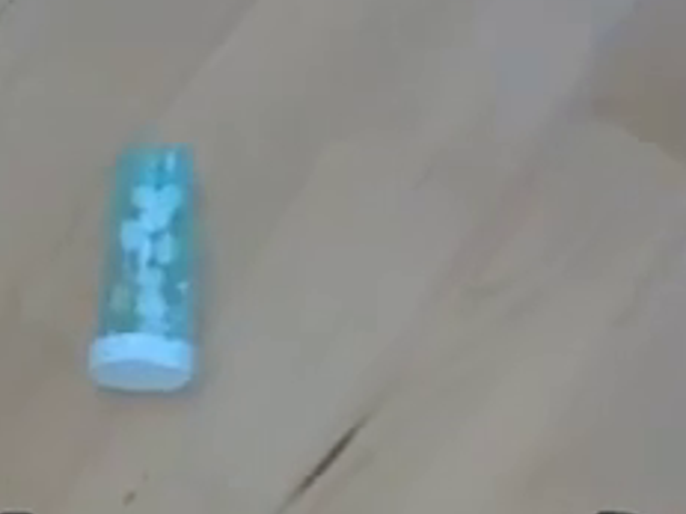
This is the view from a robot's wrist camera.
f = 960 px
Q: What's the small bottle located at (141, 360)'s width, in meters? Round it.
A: That'd be about 0.02 meters.
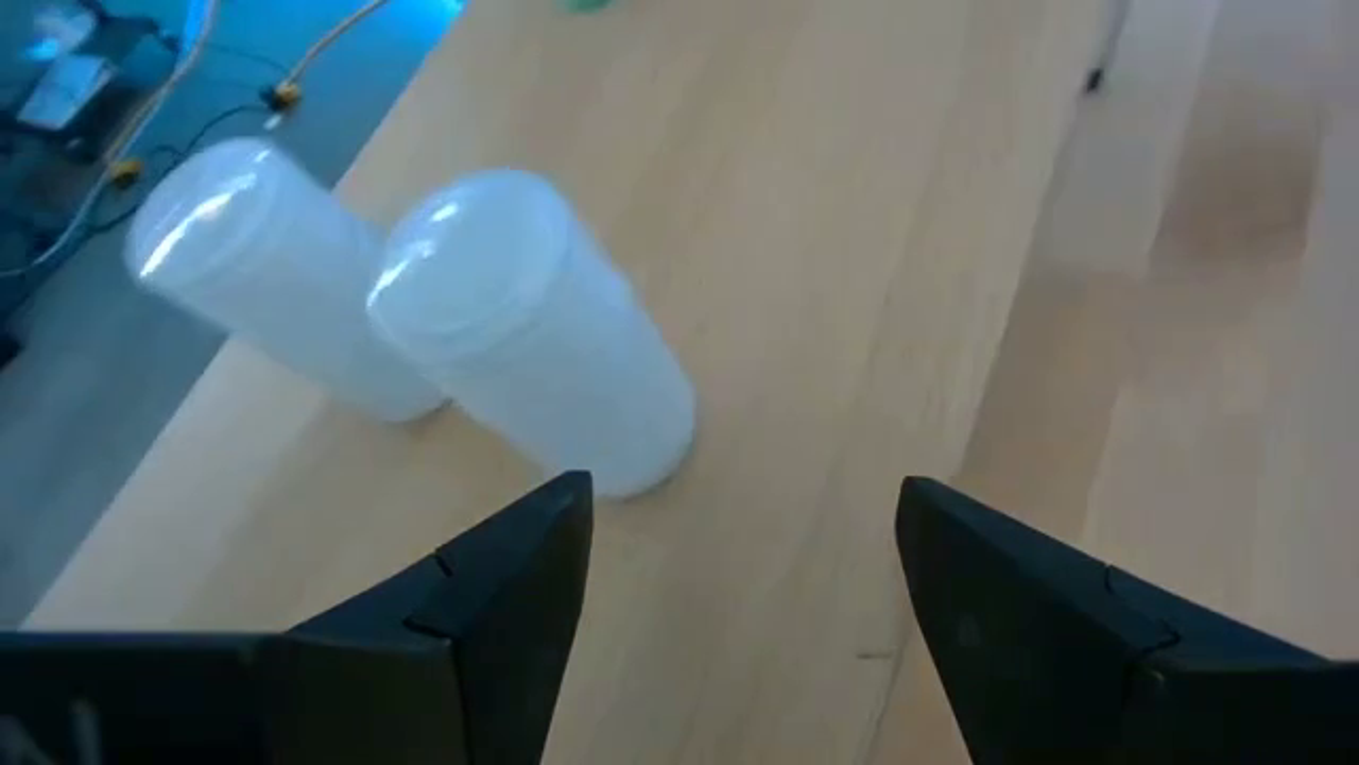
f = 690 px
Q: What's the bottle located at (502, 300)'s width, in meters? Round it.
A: That'd be about 0.03 meters.
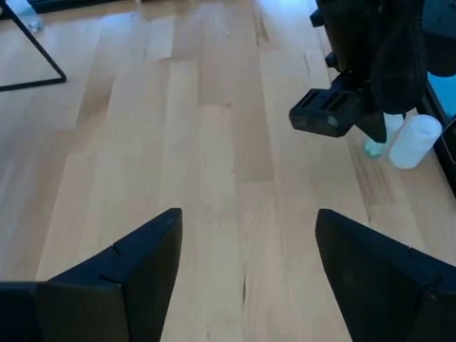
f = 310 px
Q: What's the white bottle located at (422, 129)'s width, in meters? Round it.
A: That'd be about 0.03 meters.
